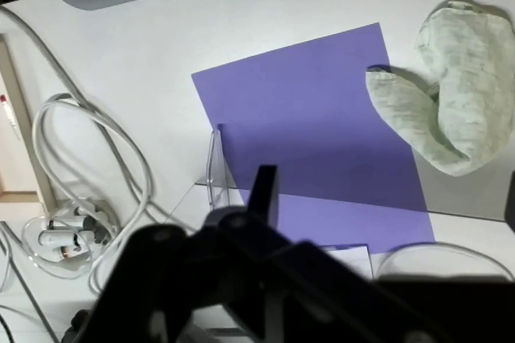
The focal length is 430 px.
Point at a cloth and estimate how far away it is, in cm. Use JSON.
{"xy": [451, 117], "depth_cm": 45.1}
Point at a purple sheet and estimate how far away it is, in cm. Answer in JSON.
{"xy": [285, 98], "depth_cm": 56.7}
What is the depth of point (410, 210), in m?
0.603
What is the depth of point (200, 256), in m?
0.110
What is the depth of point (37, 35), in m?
0.595
